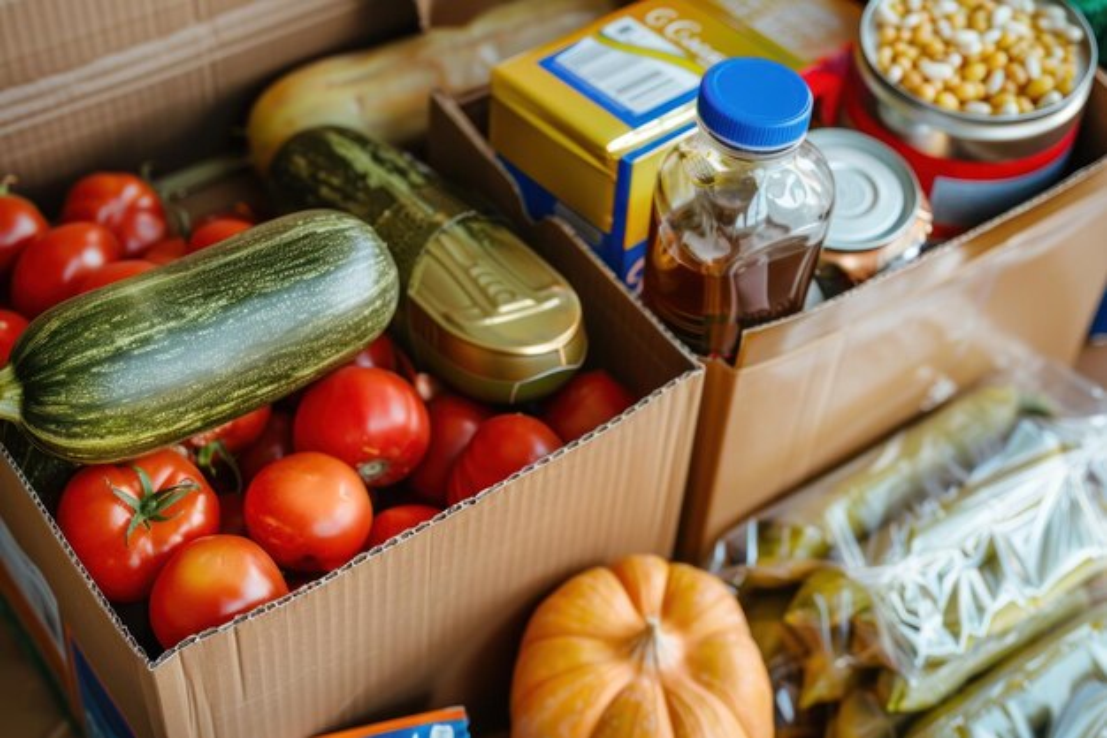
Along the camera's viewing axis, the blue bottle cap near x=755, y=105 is 90.7 centimetres out.
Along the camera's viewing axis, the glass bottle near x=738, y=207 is 95.3 centimetres out.
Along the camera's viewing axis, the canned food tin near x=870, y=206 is 102.6 centimetres out.
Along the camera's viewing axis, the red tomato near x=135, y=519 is 88.6 centimetres out.
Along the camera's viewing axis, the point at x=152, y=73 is 110.3 centimetres out.
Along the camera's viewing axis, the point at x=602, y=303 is 101.3 centimetres out.
